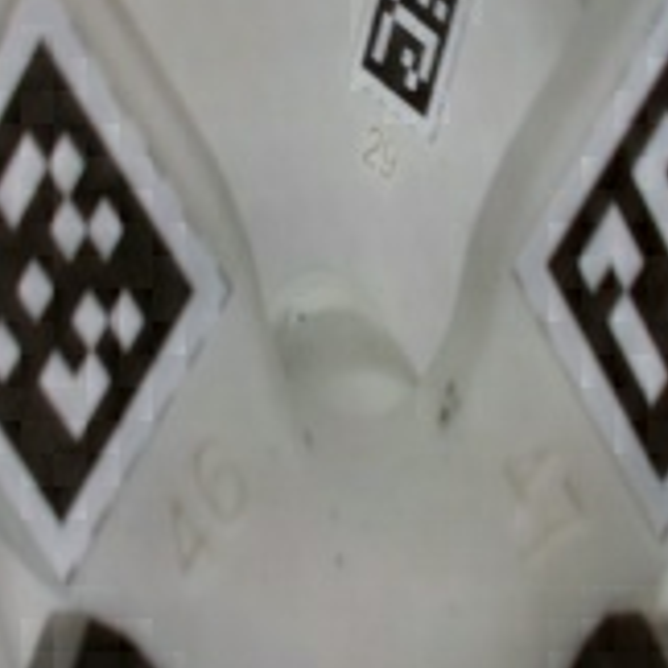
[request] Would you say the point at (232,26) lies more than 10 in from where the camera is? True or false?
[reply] false
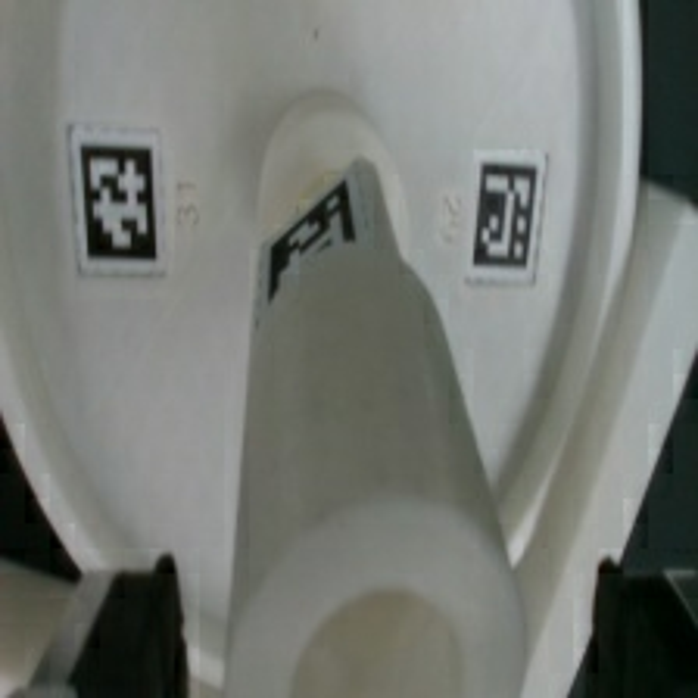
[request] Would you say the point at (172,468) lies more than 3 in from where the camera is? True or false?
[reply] true
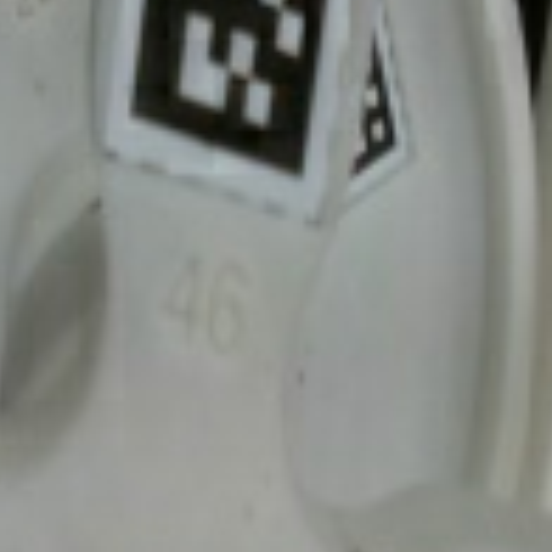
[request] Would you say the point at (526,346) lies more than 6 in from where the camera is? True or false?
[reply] true
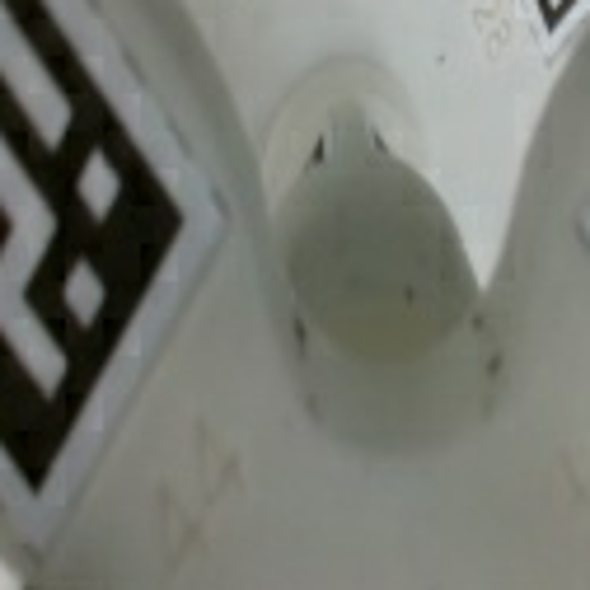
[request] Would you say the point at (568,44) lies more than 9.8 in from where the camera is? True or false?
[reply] false
